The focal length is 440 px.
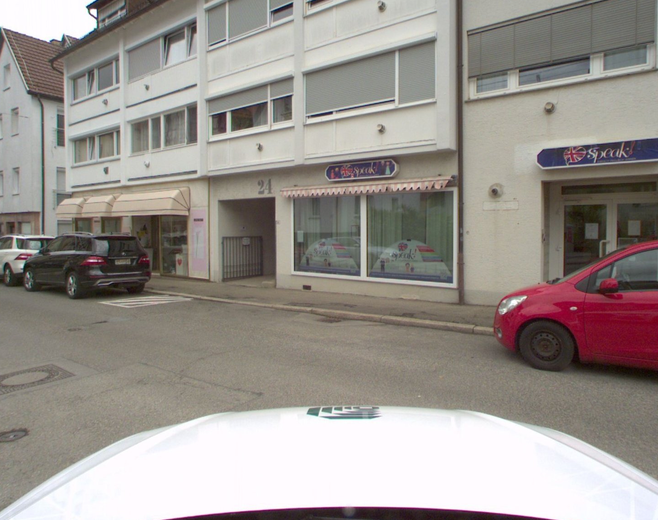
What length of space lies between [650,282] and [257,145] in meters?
9.91

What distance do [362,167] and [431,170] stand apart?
68.4 inches

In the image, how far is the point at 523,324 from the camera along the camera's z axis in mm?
5540

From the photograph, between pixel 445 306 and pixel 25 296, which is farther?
pixel 25 296

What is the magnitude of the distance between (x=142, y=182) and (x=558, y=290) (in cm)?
1505

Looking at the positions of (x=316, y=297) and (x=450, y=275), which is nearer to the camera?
(x=450, y=275)

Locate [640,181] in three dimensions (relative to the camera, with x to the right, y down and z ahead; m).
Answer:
(6.14, -1.55, 8.54)

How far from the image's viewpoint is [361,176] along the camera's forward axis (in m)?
10.7

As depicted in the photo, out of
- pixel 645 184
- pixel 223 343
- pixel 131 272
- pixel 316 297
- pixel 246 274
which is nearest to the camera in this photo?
pixel 223 343

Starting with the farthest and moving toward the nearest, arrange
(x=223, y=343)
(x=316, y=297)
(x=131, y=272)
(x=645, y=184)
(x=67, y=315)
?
(x=131, y=272), (x=316, y=297), (x=67, y=315), (x=645, y=184), (x=223, y=343)

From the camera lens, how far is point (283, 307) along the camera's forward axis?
1014 cm

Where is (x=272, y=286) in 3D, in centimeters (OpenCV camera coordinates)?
(-165, 76, 1293)

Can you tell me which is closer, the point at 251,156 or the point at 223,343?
the point at 223,343

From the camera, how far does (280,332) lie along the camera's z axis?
7.66 metres

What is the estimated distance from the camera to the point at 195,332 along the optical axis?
7577 mm

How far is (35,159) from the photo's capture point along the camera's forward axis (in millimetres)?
23181

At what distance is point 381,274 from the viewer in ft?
35.3

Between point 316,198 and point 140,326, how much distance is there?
548 cm

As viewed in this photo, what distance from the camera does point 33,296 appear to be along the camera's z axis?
12.8 meters

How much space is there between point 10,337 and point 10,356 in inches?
57.6

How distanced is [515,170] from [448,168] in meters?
1.42

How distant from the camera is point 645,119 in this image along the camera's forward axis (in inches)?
290

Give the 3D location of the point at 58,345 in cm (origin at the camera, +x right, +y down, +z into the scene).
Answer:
(-416, 128, 693)
